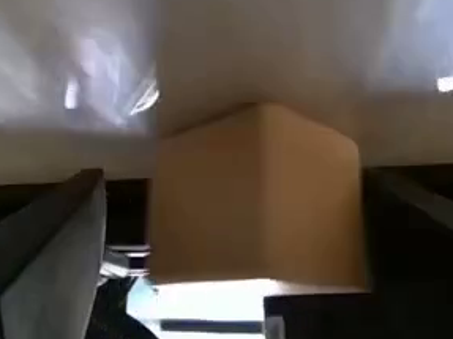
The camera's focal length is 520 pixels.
Operator: What's the span of the tan wooden cube-shaped block along its longest direction (cm)?
Robot: Approx. 4.0 cm
Operator: Can I get the width of the tan wooden cube-shaped block (cm)?
Robot: Approx. 2.8 cm
Operator: Give me the depth of the tan wooden cube-shaped block. In cm, please.
Robot: Approx. 8.5 cm
